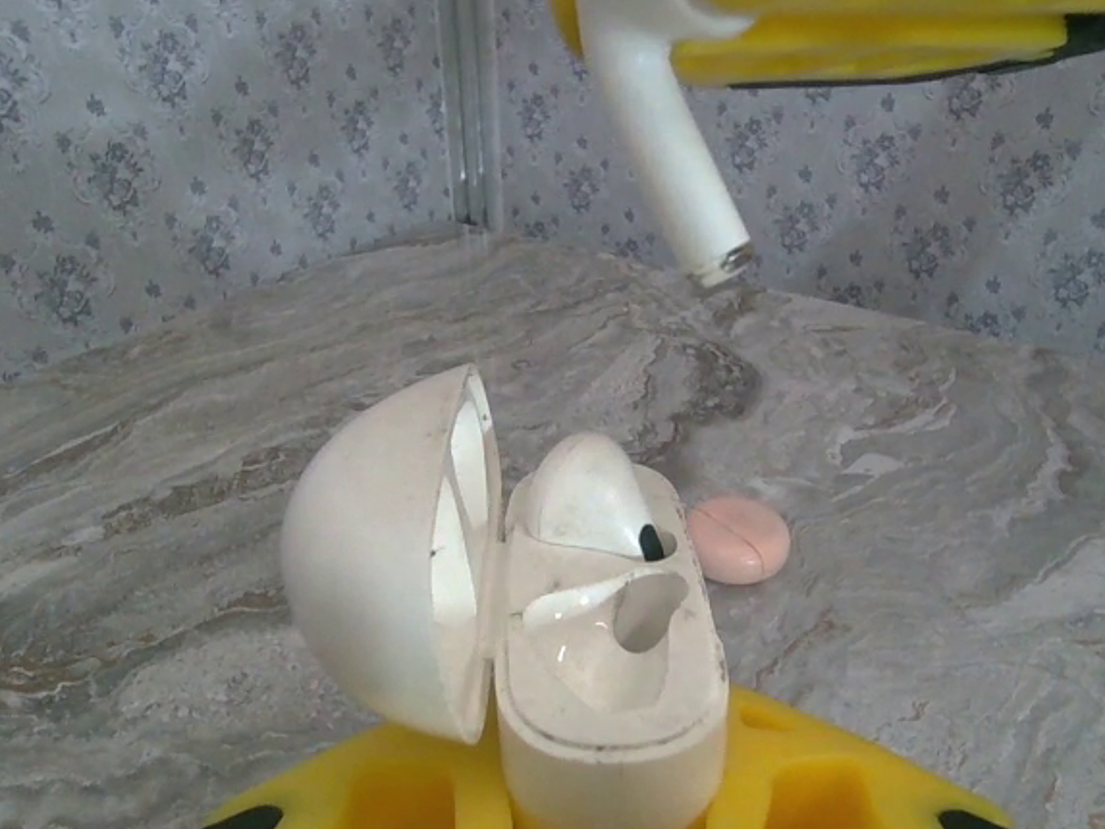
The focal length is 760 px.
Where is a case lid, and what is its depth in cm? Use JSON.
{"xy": [390, 529], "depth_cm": 5.8}
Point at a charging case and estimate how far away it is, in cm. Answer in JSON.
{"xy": [429, 600], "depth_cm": 5.4}
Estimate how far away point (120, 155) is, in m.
0.53
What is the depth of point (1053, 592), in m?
0.34
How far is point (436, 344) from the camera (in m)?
0.54
